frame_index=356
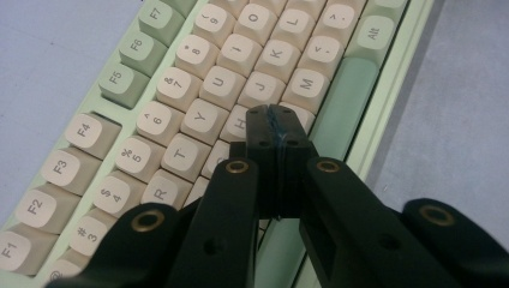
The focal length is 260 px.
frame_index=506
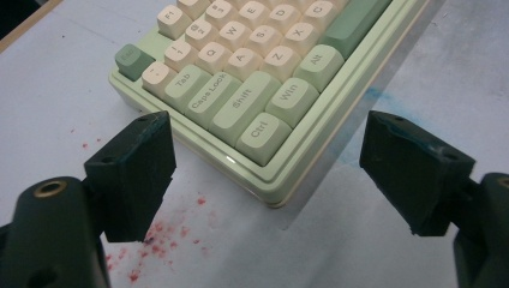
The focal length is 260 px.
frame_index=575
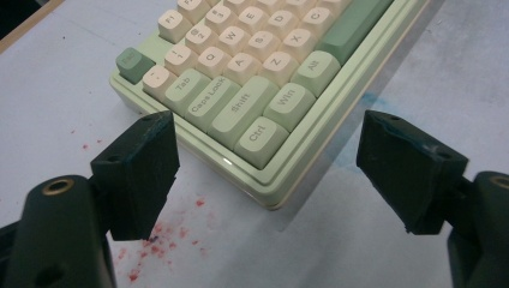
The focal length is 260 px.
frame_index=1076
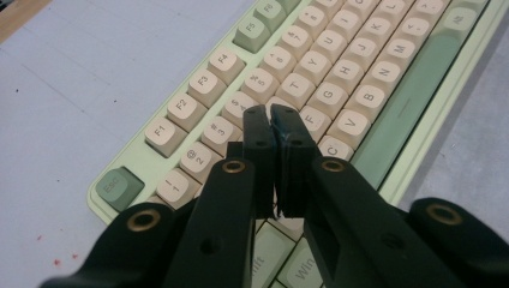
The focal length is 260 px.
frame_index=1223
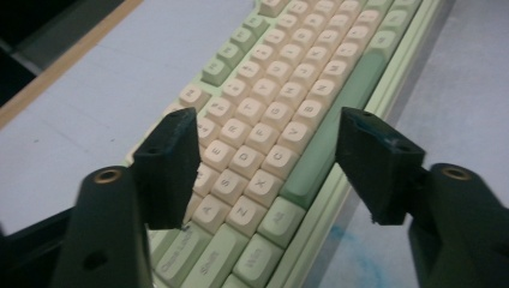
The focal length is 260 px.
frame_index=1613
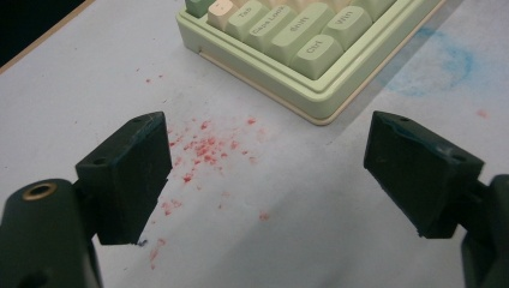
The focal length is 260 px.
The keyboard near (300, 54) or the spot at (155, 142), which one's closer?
spot at (155, 142)

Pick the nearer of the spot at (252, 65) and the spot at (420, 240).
spot at (420, 240)

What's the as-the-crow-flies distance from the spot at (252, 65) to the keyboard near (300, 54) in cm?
3

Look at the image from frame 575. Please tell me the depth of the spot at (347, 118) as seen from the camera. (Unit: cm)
15

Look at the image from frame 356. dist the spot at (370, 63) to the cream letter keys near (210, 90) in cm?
7

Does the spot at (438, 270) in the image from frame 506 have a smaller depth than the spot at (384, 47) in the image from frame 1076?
yes

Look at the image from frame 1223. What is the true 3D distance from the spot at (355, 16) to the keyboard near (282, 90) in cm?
9

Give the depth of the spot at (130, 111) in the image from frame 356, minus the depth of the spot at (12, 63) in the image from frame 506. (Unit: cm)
-15

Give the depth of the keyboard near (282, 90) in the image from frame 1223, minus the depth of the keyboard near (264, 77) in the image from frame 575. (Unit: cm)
4

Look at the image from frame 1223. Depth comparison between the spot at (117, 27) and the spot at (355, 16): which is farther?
spot at (117, 27)

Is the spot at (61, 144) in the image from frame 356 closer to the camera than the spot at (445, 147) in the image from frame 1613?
no

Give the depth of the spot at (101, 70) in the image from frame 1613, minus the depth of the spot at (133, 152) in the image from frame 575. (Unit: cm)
17

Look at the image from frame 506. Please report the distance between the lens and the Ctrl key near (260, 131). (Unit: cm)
12

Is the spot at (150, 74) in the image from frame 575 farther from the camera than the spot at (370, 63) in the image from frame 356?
yes

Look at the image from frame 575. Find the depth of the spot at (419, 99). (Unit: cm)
14

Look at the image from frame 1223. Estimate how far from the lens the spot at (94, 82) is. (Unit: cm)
31

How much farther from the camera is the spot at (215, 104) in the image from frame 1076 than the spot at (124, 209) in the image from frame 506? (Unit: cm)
8

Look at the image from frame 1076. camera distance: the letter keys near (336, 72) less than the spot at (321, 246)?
no

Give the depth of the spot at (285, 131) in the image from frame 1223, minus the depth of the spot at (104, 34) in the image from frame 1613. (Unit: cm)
-12

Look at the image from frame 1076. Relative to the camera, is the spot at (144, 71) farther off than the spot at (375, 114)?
yes

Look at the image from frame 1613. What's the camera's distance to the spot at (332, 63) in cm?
13

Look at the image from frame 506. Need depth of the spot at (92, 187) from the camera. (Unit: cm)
7

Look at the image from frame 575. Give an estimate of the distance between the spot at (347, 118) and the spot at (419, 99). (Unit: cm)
4

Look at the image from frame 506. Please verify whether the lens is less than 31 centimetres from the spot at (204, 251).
yes

